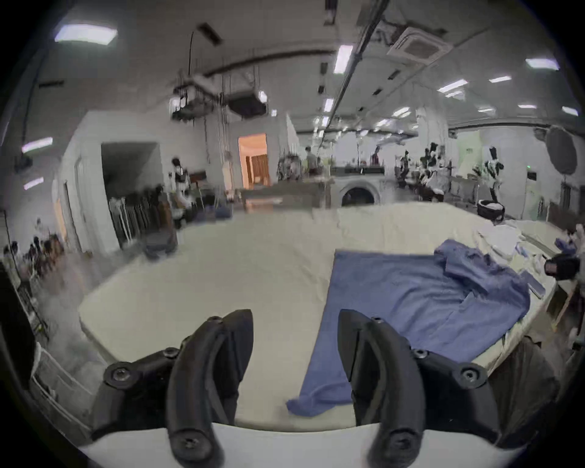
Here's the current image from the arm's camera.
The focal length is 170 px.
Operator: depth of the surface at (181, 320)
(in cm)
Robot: 31.5cm
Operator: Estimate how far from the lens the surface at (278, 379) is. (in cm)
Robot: 20.7cm
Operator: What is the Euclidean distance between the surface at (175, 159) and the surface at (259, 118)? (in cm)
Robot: 396.8cm
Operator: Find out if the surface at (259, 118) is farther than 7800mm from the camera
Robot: No
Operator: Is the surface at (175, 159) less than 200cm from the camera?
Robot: No
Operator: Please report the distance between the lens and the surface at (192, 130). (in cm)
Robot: 474.6cm
